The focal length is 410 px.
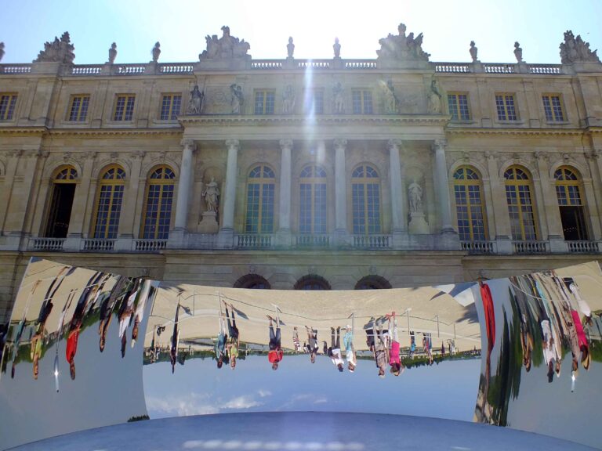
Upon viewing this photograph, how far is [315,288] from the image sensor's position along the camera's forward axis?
75.8ft

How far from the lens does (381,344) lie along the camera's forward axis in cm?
1057

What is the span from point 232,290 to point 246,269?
11.5 meters

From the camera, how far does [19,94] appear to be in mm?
28734

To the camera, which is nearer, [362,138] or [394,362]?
[394,362]

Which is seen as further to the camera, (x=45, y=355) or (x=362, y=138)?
(x=362, y=138)

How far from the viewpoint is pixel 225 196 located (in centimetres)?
2489

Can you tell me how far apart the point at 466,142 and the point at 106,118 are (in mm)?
24220

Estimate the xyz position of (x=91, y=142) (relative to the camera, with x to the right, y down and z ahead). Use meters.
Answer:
(-14.02, -5.58, 27.42)

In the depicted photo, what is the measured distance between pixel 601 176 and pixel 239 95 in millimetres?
23303

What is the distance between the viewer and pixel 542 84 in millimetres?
28000

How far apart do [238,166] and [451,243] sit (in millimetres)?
13653

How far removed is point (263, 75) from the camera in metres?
27.6

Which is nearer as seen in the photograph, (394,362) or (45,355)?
(45,355)

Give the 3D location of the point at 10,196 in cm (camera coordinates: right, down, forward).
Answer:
(-1864, -189, 2631)

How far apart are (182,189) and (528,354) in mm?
20546

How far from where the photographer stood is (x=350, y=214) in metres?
25.1

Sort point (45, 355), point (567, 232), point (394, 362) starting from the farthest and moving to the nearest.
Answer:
1. point (567, 232)
2. point (394, 362)
3. point (45, 355)

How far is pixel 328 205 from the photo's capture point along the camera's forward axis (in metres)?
25.1

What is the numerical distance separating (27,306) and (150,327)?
292 centimetres

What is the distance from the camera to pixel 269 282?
22562 mm

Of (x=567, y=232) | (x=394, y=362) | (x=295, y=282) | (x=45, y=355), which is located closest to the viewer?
(x=45, y=355)

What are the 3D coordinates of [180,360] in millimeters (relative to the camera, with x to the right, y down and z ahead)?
(-3059, 3437, 10422)
